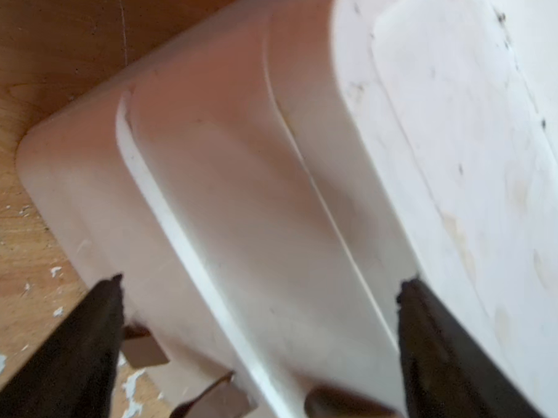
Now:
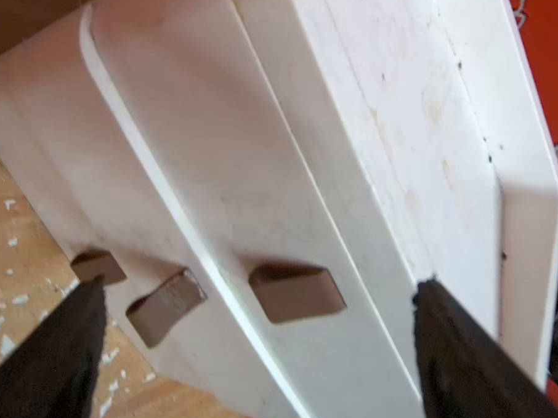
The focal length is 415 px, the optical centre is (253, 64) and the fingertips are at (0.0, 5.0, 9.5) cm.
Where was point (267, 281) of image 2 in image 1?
[328, 414]
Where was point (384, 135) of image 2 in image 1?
[465, 247]
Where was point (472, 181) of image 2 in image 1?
out of view
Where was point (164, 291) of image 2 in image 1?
[210, 398]
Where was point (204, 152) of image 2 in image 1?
[252, 260]
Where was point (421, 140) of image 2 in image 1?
[507, 237]
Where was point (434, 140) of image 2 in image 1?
[522, 231]
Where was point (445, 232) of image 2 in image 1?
[542, 351]
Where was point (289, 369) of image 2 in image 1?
out of view
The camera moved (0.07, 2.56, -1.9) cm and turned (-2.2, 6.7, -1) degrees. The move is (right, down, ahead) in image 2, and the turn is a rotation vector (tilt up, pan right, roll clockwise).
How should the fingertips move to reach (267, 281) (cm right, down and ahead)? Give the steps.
Same point in image 1: (328, 414)
Lens distortion: small
Without the rotation = (328, 414) rotated by (2.2, -6.7, 1) degrees = (272, 384)
Parallax in y = 384 − 281 = 103 px
Pixels from centre = 384 − 64 = 320 px
Depth = (focal length × move down − pixels from centre × move ahead) ÷ parallax = (415 × 2.56 − 320 × (-1.9)) ÷ 103 = (1062.4 − (-608)) ÷ 103 = 1670.4 ÷ 103 = 16.2 cm
Right of the camera ≈ 0.5 cm
Down from the camera ≈ 7.9 cm
Offset = (right, down, depth) − fingertips = (0.5, 7.9, 16.2) − (0.0, 5.0, 9.5) = (0.5, 2.9, 6.7) cm
If I closed now, would that point be between the fingertips? no
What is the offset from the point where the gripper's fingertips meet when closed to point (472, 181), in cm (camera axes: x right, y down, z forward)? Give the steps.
Same point in image 1: out of view, so can't triangulate
Depth ≈ 25.7 cm
Right of the camera ≈ 13.6 cm
Down from the camera ≈ 6.8 cm
Offset = (right, down, depth) − fingertips = (13.6, 6.8, 25.7) − (0.0, 5.0, 9.5) = (13.6, 1.8, 16.2) cm
If I closed now, would that point be between the fingertips? no
